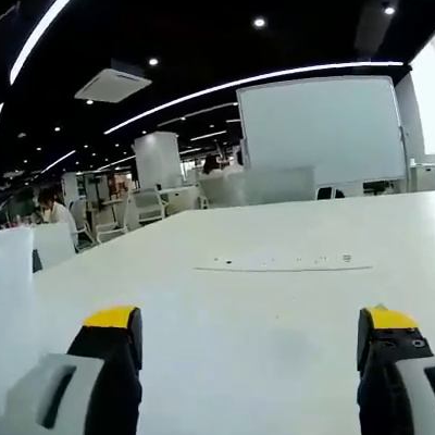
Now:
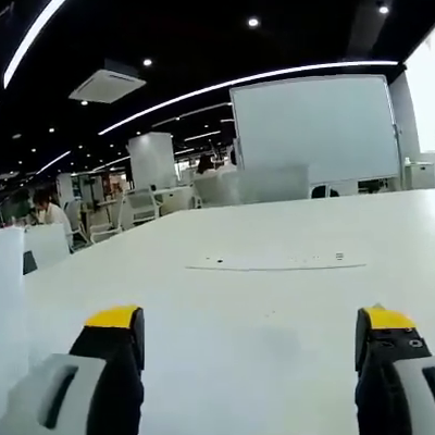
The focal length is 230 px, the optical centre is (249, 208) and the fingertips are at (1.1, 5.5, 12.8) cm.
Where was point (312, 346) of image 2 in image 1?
[318, 347]
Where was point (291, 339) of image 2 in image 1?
[297, 341]
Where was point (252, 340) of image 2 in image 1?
[260, 341]
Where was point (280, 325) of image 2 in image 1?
[287, 326]
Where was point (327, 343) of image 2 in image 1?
[333, 343]
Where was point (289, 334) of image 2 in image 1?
[295, 336]
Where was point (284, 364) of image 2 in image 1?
[291, 365]
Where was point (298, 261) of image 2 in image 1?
[306, 262]
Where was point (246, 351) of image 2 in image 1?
[254, 352]
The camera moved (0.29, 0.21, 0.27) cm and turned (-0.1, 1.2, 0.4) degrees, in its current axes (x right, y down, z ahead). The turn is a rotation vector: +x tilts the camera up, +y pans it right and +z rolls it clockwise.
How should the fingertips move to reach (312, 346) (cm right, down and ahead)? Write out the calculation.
In image 1: (318, 347)
Lens distortion: too large to triangulate
Depth ≈ 16.6 cm
Right of the camera ≈ 5.4 cm
Down from the camera ≈ 11.8 cm
Offset = (right, down, depth) - fingertips = (5.4, 11.8, 16.6) - (1.1, 5.5, 12.8) = (4.3, 6.3, 3.8) cm
Between the fingers? no
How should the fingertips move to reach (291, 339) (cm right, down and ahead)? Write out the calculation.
In image 1: (297, 341)
Lens distortion: too large to triangulate
Depth ≈ 18.0 cm
Right of the camera ≈ 3.8 cm
Down from the camera ≈ 11.8 cm
Offset = (right, down, depth) - fingertips = (3.8, 11.8, 18.0) - (1.1, 5.5, 12.8) = (2.7, 6.3, 5.2) cm
Between the fingers? no
